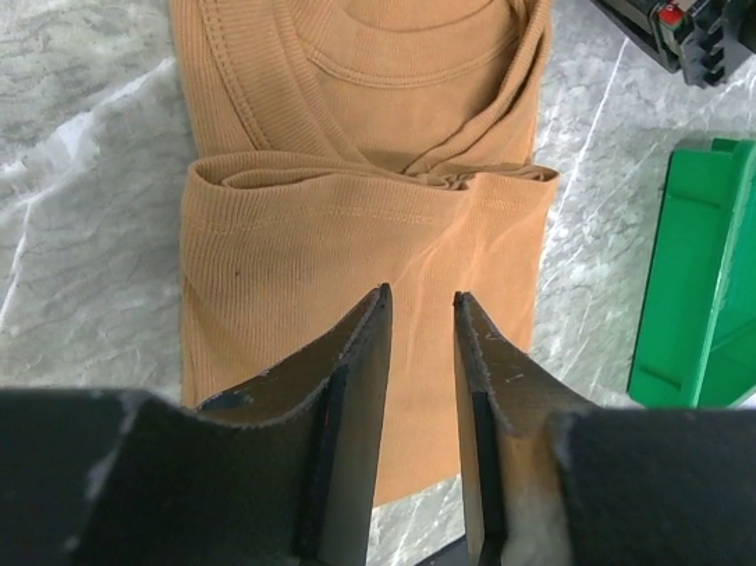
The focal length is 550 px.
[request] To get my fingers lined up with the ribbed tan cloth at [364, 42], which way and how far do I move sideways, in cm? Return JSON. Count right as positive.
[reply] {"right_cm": -2.8}
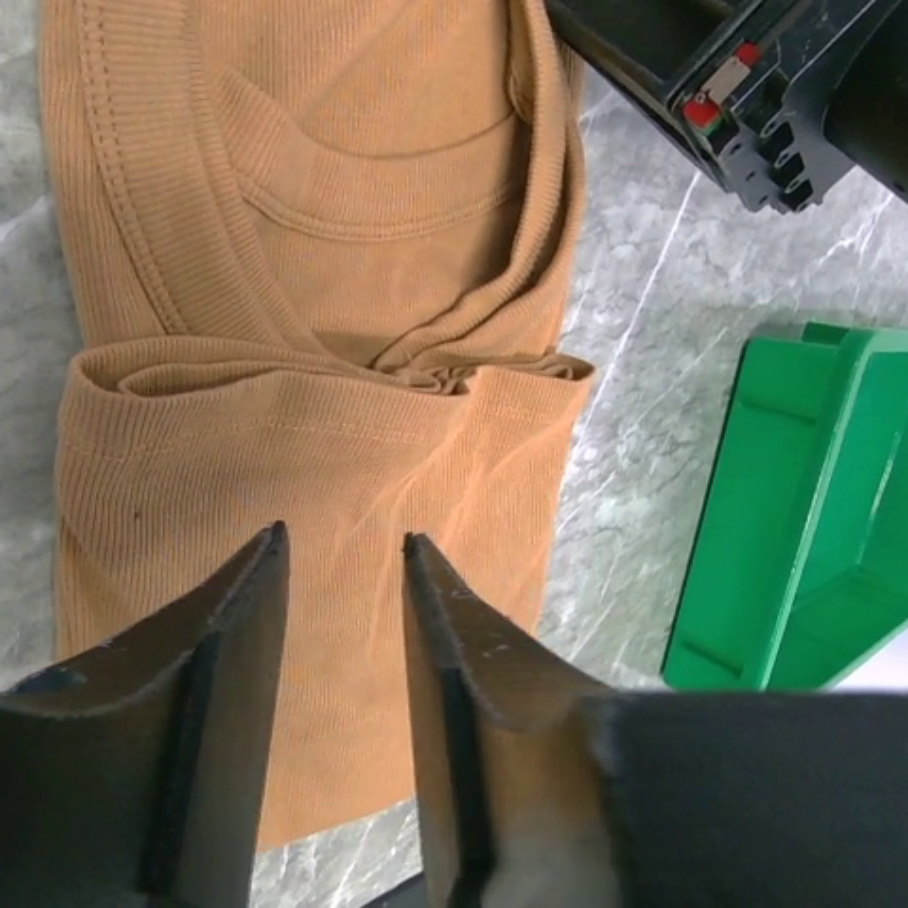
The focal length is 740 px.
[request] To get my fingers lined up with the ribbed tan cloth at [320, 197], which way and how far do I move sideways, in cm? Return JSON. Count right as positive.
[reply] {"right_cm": -1.0}
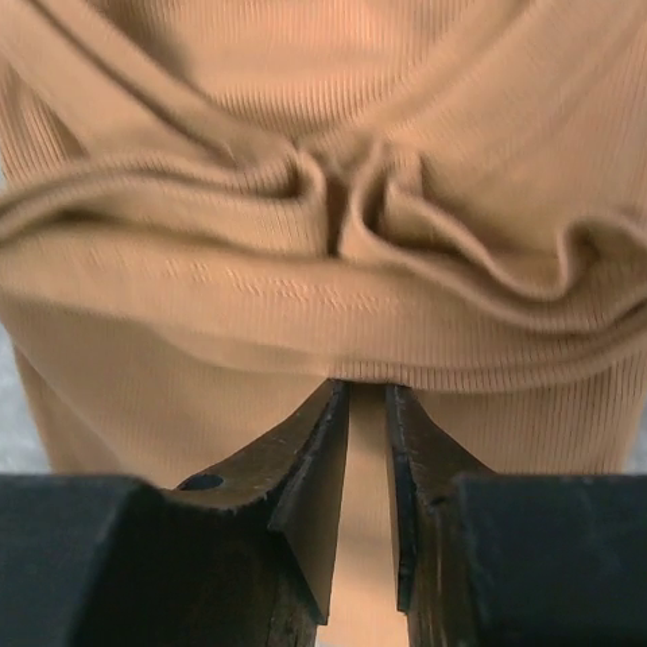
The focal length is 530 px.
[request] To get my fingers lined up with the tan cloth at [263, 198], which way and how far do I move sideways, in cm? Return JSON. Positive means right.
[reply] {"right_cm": -2.3}
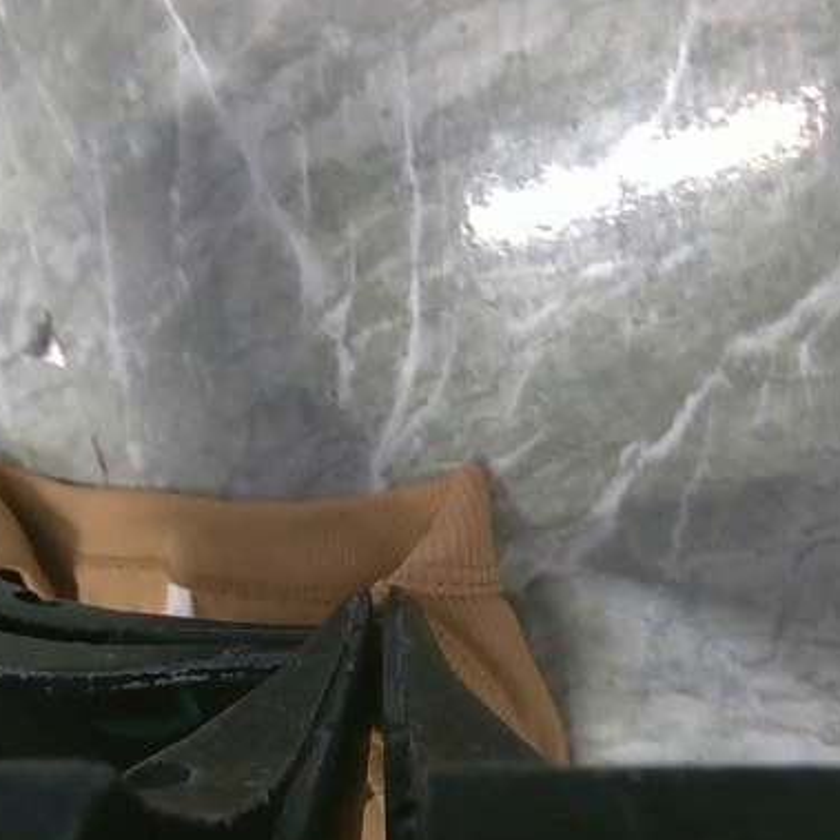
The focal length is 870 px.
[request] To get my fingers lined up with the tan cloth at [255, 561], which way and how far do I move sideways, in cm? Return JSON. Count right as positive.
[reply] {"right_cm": -3.0}
